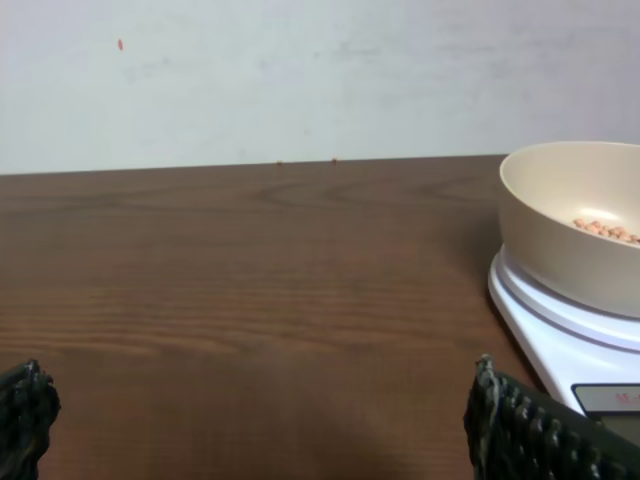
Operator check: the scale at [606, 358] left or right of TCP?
Right

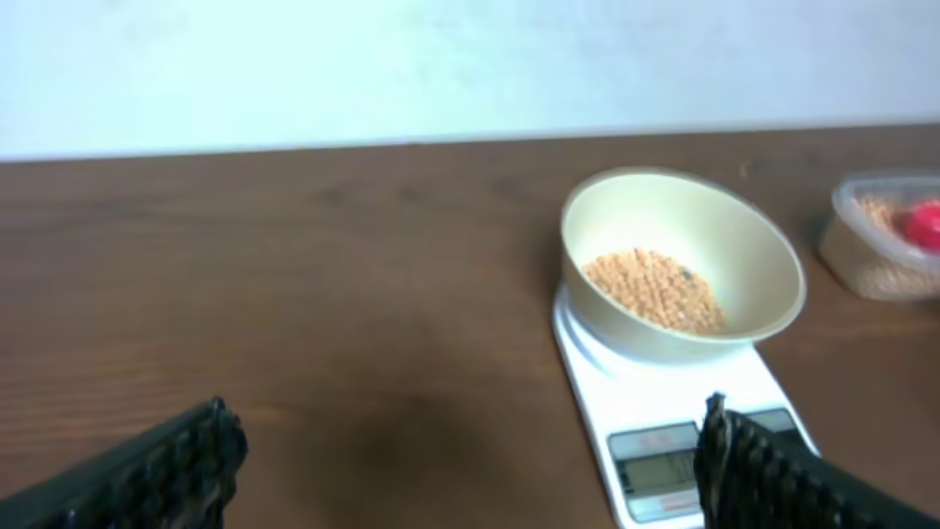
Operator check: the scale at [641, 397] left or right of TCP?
Right

